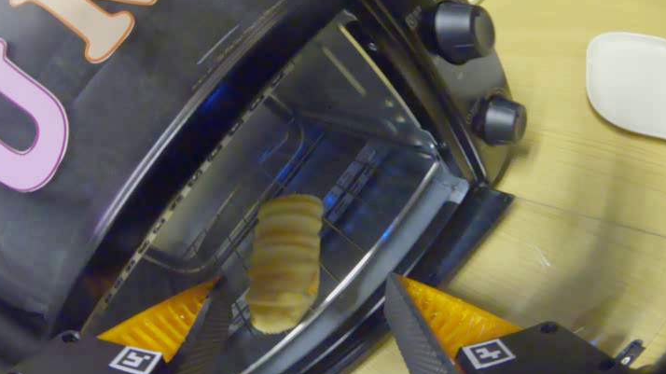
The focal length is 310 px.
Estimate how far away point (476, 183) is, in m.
0.19
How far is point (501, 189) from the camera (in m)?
0.20
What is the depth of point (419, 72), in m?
0.13
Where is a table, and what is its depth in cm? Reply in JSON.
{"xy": [573, 173], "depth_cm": 16.4}
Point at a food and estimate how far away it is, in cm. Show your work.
Location: (284, 262)
Opposite edges: (250, 261), (320, 266)
Apparent span = √((320 − 250)² + (266 − 261)²) = 70 px
True span ≈ 3.8 cm
Distance from the camera = focal length × true span ÷ apparent span = 310 × 3.8 ÷ 70 = 16.8 cm
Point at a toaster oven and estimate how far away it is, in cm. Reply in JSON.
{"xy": [377, 98], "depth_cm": 17.1}
